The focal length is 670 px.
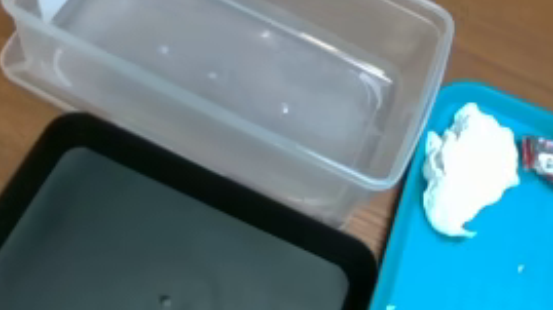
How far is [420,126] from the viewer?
0.493m

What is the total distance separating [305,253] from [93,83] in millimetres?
210

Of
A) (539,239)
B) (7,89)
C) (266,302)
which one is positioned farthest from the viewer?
(539,239)

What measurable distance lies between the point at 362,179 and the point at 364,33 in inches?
7.27

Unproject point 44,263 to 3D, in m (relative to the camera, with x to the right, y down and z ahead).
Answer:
(-0.169, 0.079, 0.486)

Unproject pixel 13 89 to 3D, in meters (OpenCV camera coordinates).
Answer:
(-0.216, -0.054, 0.545)

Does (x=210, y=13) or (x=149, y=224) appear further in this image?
(x=210, y=13)

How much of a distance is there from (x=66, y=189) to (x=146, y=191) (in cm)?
6.1

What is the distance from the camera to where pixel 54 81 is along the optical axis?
0.531 m

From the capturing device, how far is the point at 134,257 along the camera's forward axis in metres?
0.502

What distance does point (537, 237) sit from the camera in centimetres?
58.4

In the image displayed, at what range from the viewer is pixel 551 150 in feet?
2.011

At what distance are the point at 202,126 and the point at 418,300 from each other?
0.725ft

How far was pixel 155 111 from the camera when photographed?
49.6 centimetres

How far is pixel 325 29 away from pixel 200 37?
115 millimetres

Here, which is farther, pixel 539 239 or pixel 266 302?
pixel 539 239

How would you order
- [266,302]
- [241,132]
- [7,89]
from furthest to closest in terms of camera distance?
[7,89] > [266,302] > [241,132]

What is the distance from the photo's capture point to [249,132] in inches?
18.15

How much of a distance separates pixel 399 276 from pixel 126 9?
33.4 centimetres

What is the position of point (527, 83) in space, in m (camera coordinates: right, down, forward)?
(0.251, -0.073, 0.668)

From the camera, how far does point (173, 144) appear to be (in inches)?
20.67

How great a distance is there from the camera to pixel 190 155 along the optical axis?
525 millimetres

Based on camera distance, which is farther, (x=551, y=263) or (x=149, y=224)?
(x=551, y=263)
